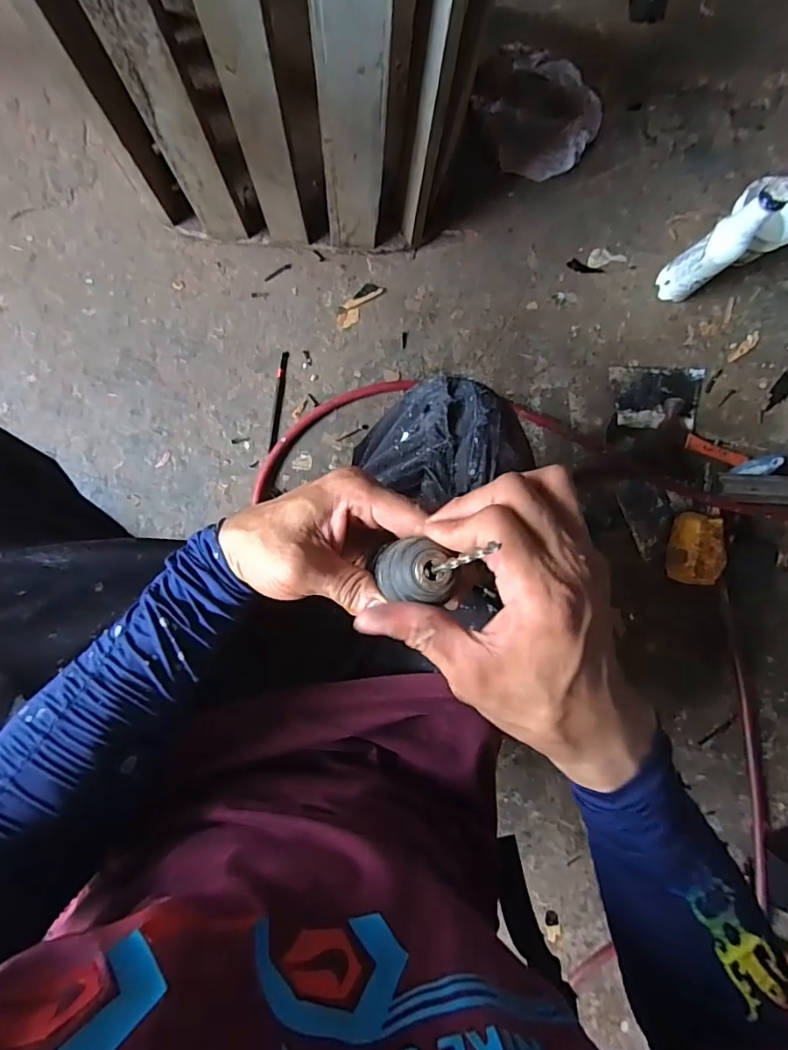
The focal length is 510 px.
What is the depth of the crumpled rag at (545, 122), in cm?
74.7
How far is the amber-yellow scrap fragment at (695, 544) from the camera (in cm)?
71.9
